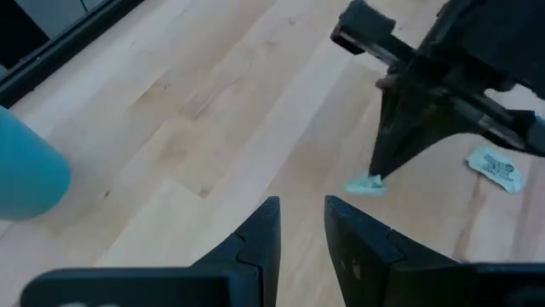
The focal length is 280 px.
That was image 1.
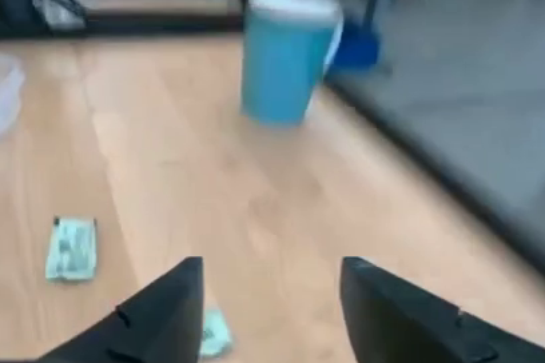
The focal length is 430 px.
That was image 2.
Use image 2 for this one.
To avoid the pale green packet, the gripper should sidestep right.
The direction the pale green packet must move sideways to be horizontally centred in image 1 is left.
